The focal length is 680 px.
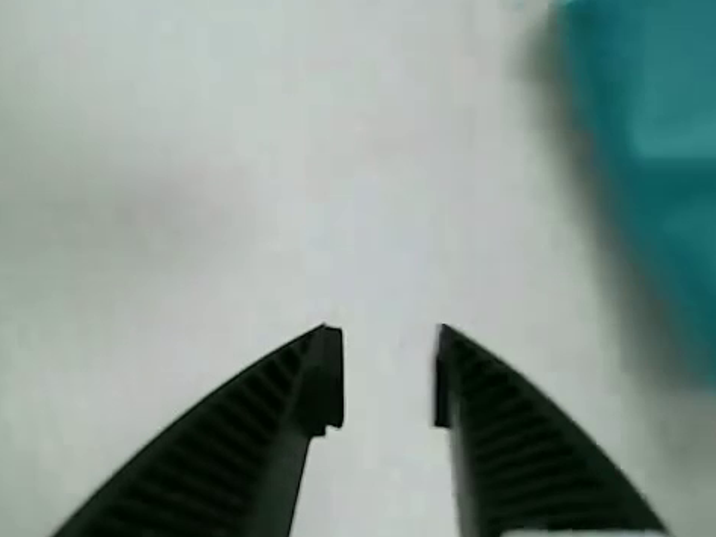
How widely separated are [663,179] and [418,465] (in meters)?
0.11

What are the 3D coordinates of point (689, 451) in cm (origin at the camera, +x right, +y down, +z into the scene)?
(10.0, 5.5, 20.6)

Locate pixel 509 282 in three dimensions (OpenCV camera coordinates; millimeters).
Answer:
(44, 4, 199)

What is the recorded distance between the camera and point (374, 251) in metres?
0.20

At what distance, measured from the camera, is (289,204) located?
19.9 cm

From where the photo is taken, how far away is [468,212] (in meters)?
0.20

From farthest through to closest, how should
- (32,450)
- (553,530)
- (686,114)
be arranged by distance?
(32,450)
(686,114)
(553,530)

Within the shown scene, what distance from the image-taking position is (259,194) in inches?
7.81

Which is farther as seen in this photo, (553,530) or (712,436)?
(712,436)

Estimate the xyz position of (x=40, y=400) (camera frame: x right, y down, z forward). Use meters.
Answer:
(-0.098, 0.041, 0.216)

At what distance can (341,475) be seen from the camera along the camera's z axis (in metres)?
0.21

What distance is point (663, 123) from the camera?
0.17 metres

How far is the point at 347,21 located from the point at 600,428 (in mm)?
140

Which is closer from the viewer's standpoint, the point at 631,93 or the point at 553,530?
the point at 553,530

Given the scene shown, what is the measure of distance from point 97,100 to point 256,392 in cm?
12.2

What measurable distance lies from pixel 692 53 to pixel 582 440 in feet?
0.39

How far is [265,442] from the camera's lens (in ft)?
0.33

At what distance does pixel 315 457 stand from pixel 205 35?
129mm

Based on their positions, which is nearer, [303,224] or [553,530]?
[553,530]

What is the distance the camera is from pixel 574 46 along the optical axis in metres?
0.18

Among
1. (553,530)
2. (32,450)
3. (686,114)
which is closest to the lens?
(553,530)

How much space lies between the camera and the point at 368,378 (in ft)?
0.68

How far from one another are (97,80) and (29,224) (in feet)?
0.15
